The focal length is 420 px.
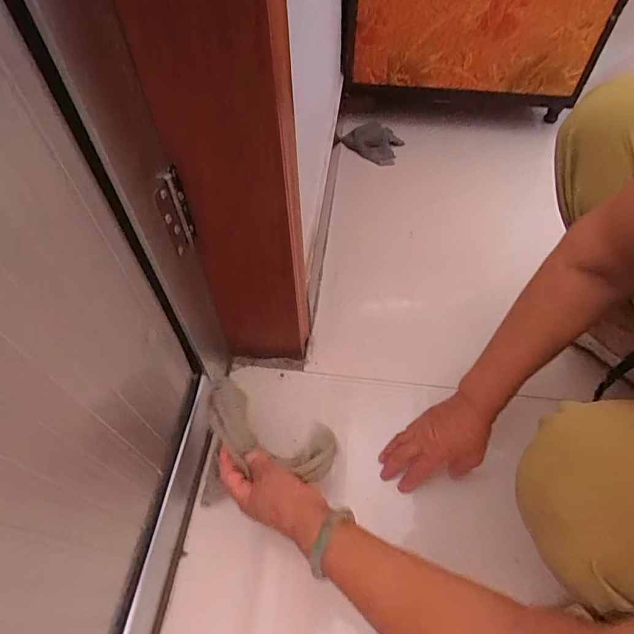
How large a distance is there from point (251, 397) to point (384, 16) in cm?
82.2

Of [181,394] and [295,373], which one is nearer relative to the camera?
[181,394]

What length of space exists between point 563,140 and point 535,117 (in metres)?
0.796

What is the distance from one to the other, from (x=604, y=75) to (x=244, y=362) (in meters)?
0.992

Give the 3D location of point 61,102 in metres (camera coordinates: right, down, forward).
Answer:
(-0.165, -0.139, 0.274)

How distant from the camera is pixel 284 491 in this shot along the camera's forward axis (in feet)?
1.420

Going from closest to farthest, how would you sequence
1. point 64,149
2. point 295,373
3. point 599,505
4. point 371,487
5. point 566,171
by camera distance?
1. point 599,505
2. point 64,149
3. point 566,171
4. point 371,487
5. point 295,373

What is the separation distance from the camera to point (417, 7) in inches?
33.83

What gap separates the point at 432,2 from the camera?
2.783ft

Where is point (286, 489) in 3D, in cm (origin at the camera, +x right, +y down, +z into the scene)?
(-3.2, 17.7, 43.5)

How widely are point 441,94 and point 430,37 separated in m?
0.179

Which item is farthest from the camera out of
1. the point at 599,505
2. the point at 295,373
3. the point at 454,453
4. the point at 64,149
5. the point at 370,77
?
the point at 370,77

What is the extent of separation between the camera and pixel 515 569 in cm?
51.8

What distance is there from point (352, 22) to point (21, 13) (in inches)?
33.37

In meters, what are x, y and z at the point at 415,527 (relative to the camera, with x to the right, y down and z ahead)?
(0.130, 0.277, 0.559)

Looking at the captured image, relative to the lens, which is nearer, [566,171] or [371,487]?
[566,171]

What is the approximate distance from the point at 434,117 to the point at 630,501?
1.033m

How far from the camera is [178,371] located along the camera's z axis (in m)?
0.546

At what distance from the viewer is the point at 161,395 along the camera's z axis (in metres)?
0.532

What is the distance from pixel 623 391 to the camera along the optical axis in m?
0.614

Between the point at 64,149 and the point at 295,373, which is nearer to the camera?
the point at 64,149

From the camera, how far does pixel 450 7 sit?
853mm

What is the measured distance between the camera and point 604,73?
93.2cm
